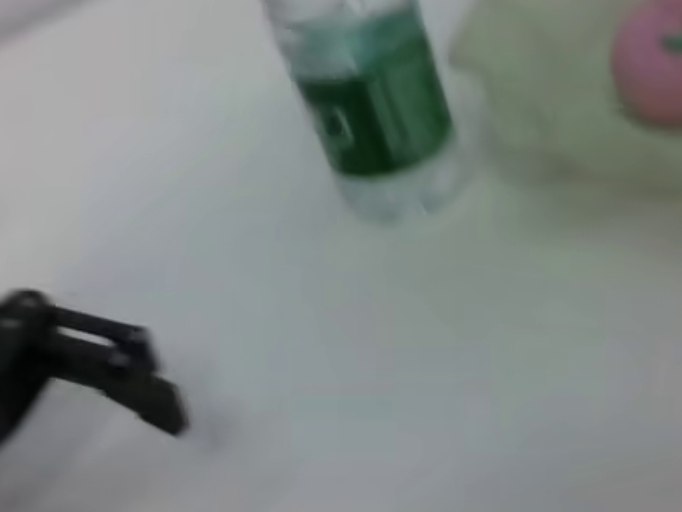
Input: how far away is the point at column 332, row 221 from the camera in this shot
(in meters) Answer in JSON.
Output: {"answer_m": 0.459}
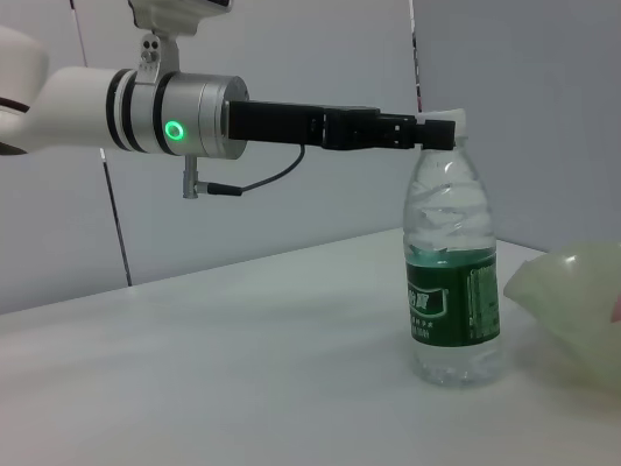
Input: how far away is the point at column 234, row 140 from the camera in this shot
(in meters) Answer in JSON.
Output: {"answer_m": 0.459}
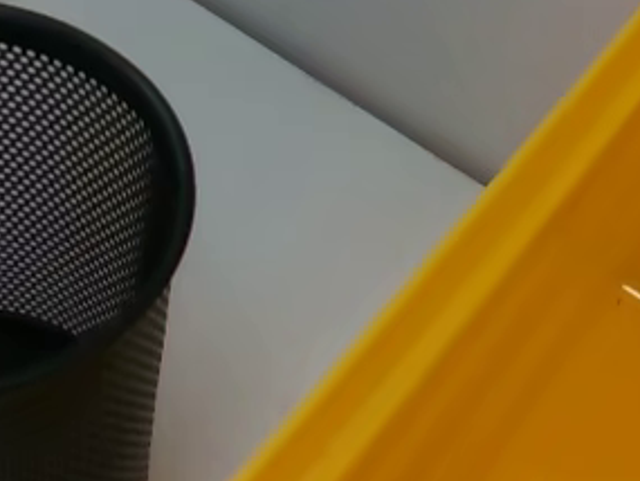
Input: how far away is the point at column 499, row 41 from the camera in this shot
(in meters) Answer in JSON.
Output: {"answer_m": 0.345}
